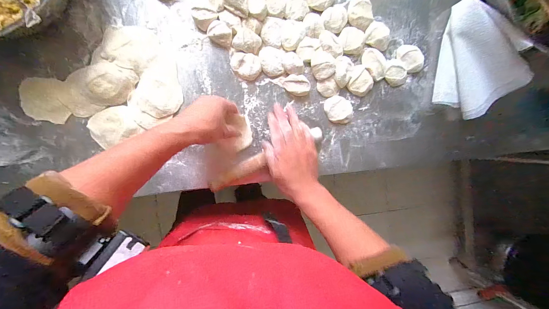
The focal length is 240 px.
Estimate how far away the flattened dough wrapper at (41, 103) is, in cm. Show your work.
Edges: (21, 107), (68, 108)
Real size: about 7.7 cm
Size in pixels = sqrt((68 - 21)^2 + (108 - 107)^2) = 47 px
Distance = focal length * real size / size in pixels = 240 * 7.7 / 47 = 39.3 cm
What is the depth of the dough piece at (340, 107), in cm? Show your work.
Edges: (323, 109), (353, 109)
Real size: about 5.5 cm
Size in pixels = 353 - 323 = 30 px
Distance = focal length * real size / size in pixels = 240 * 5.5 / 30 = 44.0 cm
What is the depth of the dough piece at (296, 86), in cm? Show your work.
Edges: (281, 85), (310, 85)
Real size: about 5.2 cm
Size in pixels = 310 - 281 = 29 px
Distance = focal length * real size / size in pixels = 240 * 5.2 / 29 = 43.0 cm
